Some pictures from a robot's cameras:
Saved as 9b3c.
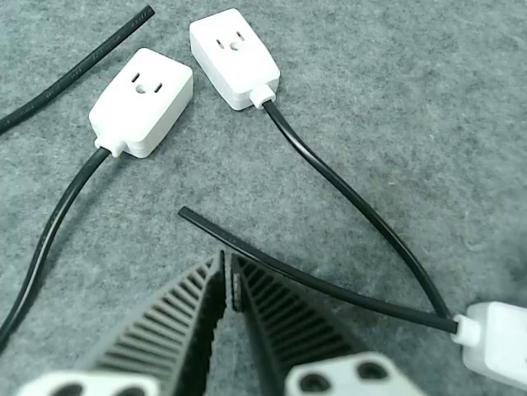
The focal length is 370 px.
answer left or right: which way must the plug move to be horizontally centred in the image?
right
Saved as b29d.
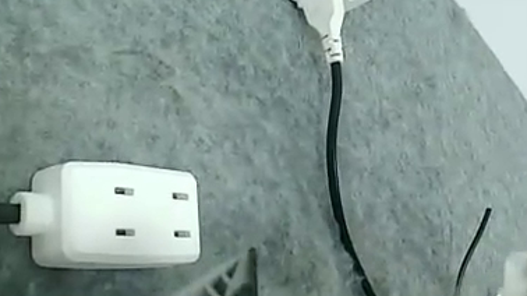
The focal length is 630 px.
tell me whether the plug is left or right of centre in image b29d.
left
